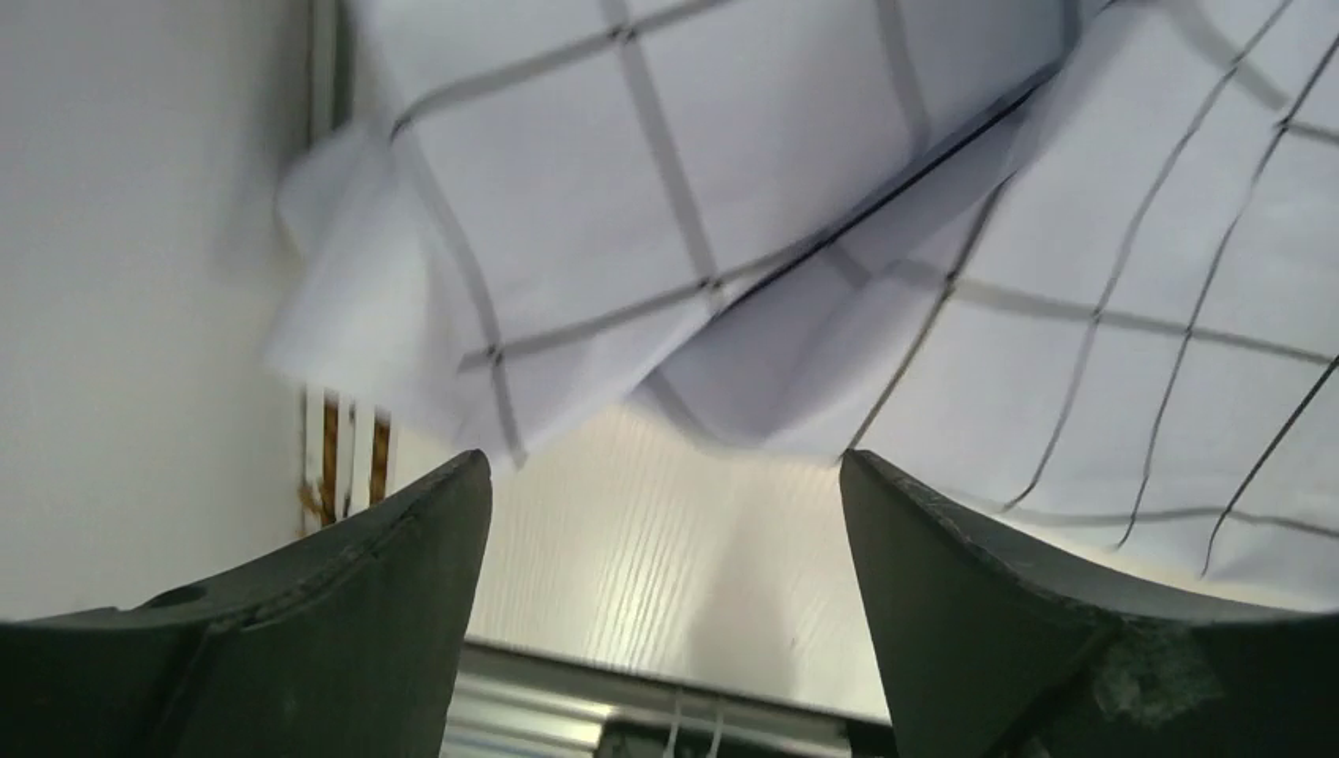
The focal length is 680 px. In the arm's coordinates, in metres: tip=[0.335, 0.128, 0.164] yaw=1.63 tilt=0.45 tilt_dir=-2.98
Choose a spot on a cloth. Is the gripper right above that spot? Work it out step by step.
Cloth: at (1035, 319)
Spot straight below the gripper: (680, 320)
Offset right in the image ≈ 0.115 m
Offset up in the image ≈ 0.004 m
Image right, in the arm's axes = (cos(yaw), sin(yaw)) = (cos(1.63), sin(1.63)) = (-0.059, 0.998)
Image up, in the arm's axes = (-sin(yaw), cos(yaw)) = (-0.998, -0.059)
Move = offset right × image right + offset up × image up = 0.115 × (-0.059, 0.998) + 0.004 × (-0.998, -0.059) = (-0.011, 0.115) m
Target = tip + move = (0.335, 0.128) + (-0.011, 0.115) = (0.324, 0.243) m
Length of the move = √((-0.011)² + 0.115²) = 0.116 m
Lined up (within 0.02 m)? 0.116 ≥ 0.02, so no
